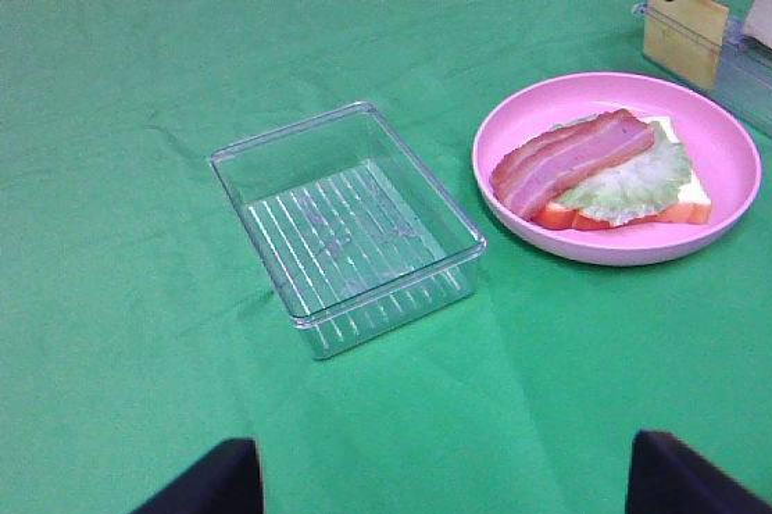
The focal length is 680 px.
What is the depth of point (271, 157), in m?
0.532
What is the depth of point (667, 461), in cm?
10.3
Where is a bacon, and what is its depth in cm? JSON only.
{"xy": [547, 166], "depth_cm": 50.5}
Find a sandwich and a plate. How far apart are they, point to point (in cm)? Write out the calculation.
Sandwich: at (608, 170), depth ≈ 50.7 cm
Plate: at (724, 153), depth ≈ 53.2 cm
Offset across the image ≈ 9.6 cm
Depth offset = 53.2 - 50.7 = 2.5 cm
Straight-line distance = sqrt(offset across the image^2 + depth offset^2) = sqrt(9.6^2 + 2.5^2) = 9.9 cm
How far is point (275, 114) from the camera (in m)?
0.624
